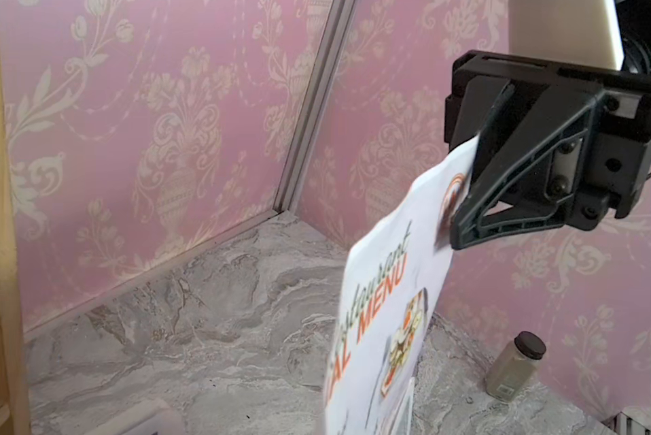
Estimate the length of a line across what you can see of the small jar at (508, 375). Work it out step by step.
Physical size ≈ 11.4 cm
Opposite edges: (494, 397), (536, 336)
Size in the image = √((536 − 494)² + (397 − 336)²) = 74 px
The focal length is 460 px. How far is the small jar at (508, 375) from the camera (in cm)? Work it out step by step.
Depth = focal length × physical size ÷ size in the image = 460 × 11.4 ÷ 74 = 70.9 cm
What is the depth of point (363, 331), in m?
0.12
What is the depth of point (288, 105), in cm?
85.8
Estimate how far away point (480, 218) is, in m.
0.20
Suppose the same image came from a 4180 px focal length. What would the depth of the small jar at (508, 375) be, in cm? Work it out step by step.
Depth = focal length × physical size ÷ size in the image = 4180 × 11.4 ÷ 74 = 643.9 cm
